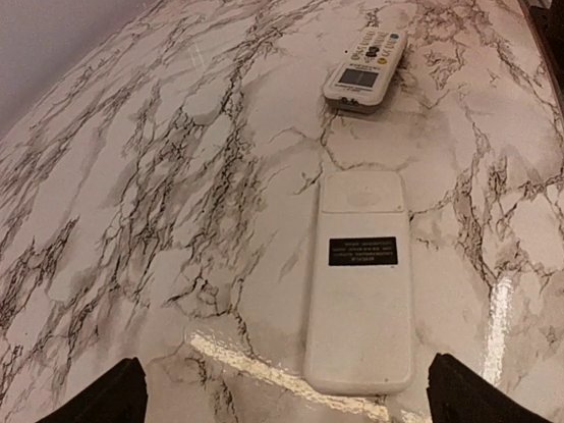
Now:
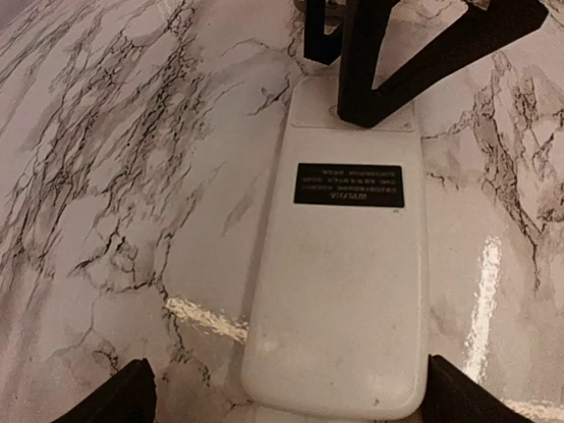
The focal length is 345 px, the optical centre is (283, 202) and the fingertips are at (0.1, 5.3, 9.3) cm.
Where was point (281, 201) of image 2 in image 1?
[320, 263]
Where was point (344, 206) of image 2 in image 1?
[360, 265]
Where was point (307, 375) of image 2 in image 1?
[343, 367]
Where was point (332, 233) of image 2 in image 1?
[353, 283]
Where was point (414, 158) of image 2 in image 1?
[404, 231]
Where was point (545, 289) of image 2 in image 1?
[496, 317]
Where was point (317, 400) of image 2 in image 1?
[350, 380]
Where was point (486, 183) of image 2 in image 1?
[458, 245]
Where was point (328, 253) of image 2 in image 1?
[351, 295]
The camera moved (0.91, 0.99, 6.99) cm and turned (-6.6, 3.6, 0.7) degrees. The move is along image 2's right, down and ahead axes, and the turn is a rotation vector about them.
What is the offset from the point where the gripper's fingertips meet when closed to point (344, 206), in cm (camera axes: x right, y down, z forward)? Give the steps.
In image 1: (360, 265)
Lens distortion: too large to triangulate
Depth: about 11.1 cm
Right of the camera = (x - centre x) * depth / focal length = (344 - 283) * 11.1 / 345 = 2.0 cm
Down from the camera = (y - centre y) * depth / focal length = (206 - 202) * 11.1 / 345 = 0.1 cm
From the fingertips = (right, down, depth) - fingertips = (2.0, 0.1, 11.1) - (0.1, 5.3, 9.3) = (1.9, -5.2, 1.8) cm
If I closed now, would that point be between the fingertips? no
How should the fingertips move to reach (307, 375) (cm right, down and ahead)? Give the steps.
In image 1: (343, 367)
Lens distortion: too large to triangulate
Depth: about 8.6 cm
Right of the camera: about 0.7 cm
Down from the camera: about 4.8 cm
From the fingertips = (right, down, depth) - fingertips = (0.7, 4.8, 8.6) - (0.1, 5.3, 9.3) = (0.6, -0.5, -0.7) cm
If I closed now, would that point be between the fingertips? yes
